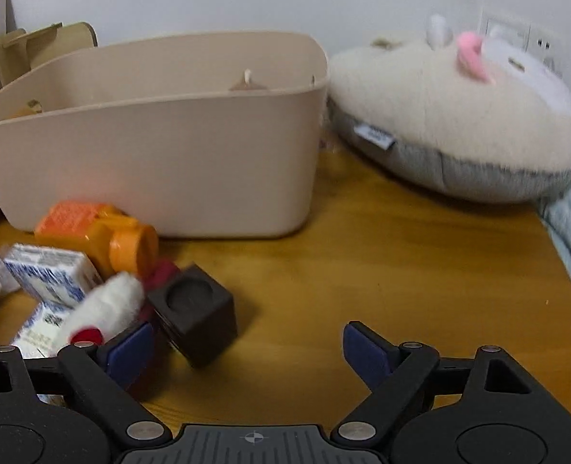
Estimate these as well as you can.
- the point at column 460, row 58 distance to camera (millimetres): 225
- the point at column 387, row 47 z-depth (millimetres): 394
- camera-to-point at column 459, row 172 distance (millimetres): 254
- camera proximity the point at column 320, row 69 vs the point at column 156, row 409: point at column 156, row 409
- depth at the point at column 165, row 303 (millimetres): 167
